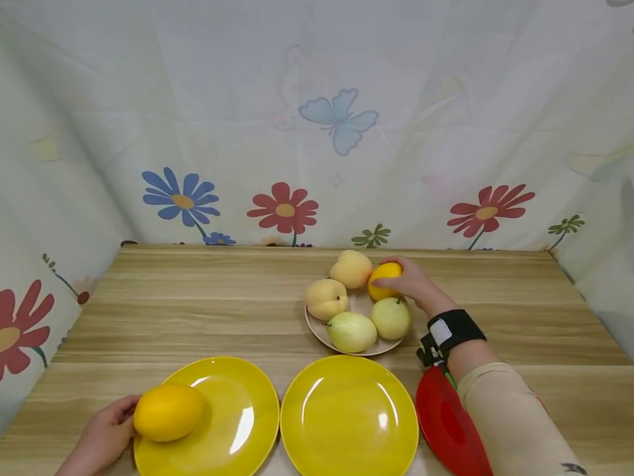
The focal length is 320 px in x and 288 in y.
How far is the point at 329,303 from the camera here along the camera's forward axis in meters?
0.57

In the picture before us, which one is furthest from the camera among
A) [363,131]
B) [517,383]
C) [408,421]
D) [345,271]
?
[345,271]

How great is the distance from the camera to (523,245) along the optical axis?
0.76m

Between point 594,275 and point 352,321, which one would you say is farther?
point 594,275

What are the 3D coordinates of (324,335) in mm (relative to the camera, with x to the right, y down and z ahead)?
(14, 190, 568)

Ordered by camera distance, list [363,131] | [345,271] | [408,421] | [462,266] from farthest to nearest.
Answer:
[462,266]
[345,271]
[363,131]
[408,421]

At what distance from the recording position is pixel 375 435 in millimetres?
450

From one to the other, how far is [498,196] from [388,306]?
328 millimetres

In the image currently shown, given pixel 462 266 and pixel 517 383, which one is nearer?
pixel 517 383

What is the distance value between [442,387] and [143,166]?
0.66m

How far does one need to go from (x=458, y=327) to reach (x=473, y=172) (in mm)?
319

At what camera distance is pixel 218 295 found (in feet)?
2.16

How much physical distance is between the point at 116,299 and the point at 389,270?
1.755ft

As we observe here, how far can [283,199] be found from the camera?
2.176 ft

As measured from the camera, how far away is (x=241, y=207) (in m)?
0.68

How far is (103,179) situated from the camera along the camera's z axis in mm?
639

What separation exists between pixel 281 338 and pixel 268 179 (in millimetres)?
334

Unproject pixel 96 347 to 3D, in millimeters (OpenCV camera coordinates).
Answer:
(-389, 215, 575)

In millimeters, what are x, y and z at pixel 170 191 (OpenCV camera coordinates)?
(-291, -103, 645)

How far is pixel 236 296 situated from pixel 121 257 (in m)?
0.30

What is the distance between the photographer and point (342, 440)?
44.8cm

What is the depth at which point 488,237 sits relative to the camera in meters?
0.74

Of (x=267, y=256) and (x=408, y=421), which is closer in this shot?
(x=408, y=421)
